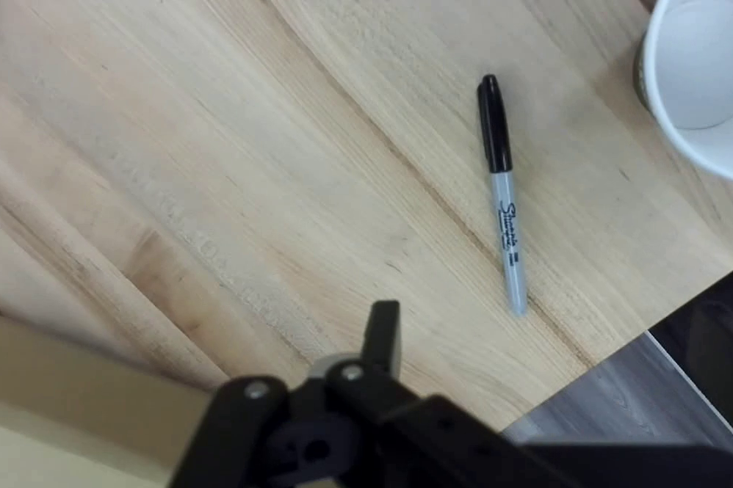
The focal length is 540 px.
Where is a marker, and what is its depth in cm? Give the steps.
Location: (490, 96)
Endpoints: (485, 74), (523, 312)
Size in pixels = √((523 − 485)² + (312 − 74)²) = 241 px
Actual size ≈ 13.6 cm
Depth = focal length × actual size ÷ size in pixels = 540 × 13.6 ÷ 241 = 30.5 cm
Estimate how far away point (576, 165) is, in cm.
29.7
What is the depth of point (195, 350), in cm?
37.2
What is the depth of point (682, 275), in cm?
30.7
